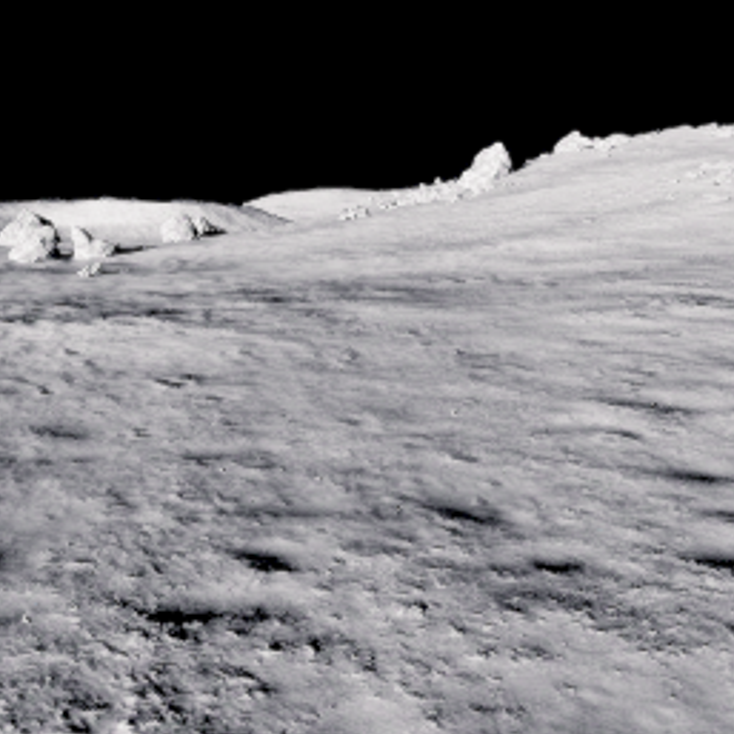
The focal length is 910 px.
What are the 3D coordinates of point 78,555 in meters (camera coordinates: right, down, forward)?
(-2.32, 1.47, 7.93)

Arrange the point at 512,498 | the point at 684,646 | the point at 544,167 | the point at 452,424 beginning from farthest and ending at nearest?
the point at 544,167
the point at 452,424
the point at 512,498
the point at 684,646

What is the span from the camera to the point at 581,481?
936 centimetres

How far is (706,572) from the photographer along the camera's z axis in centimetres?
710

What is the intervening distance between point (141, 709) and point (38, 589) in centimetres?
212

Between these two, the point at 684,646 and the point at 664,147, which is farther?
the point at 664,147

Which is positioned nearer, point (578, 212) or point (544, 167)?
point (578, 212)

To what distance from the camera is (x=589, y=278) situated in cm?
2719

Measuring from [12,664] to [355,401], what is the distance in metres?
7.56

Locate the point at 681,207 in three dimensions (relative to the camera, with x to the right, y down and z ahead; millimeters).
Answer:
(14866, -7640, 41542)

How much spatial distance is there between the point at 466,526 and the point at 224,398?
635 cm

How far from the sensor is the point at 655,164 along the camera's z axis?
173 ft

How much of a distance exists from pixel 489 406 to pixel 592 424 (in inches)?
62.3

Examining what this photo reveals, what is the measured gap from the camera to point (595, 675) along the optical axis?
5681 mm

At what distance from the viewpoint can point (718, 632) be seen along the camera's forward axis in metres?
6.16

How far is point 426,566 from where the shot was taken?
742cm

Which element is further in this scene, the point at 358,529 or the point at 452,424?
the point at 452,424

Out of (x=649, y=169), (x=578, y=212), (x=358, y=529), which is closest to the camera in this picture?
(x=358, y=529)

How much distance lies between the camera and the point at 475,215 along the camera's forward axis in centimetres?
4990

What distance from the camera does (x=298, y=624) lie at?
6528mm

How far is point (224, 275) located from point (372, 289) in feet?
40.0

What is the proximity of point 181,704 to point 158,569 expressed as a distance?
2090mm

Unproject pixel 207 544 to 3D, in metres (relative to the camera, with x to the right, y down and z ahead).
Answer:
(-1.31, 1.42, 8.07)
